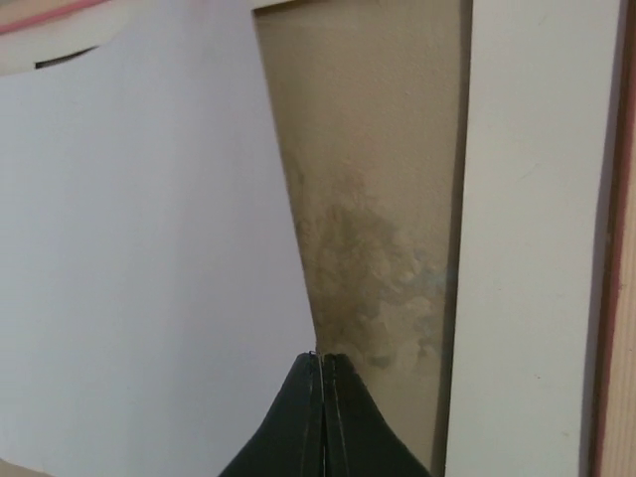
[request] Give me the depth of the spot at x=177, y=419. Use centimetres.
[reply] It's roughly 25 centimetres from the lens.
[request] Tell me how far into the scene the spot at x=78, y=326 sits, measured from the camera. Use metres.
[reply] Maybe 0.29 metres.
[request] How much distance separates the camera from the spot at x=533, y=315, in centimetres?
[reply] Maybe 16 centimetres.
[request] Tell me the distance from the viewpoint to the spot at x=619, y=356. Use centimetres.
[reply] The depth is 14 centimetres.
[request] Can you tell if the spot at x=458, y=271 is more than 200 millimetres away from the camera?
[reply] Nope.
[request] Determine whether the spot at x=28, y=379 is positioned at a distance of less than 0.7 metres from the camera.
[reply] Yep.
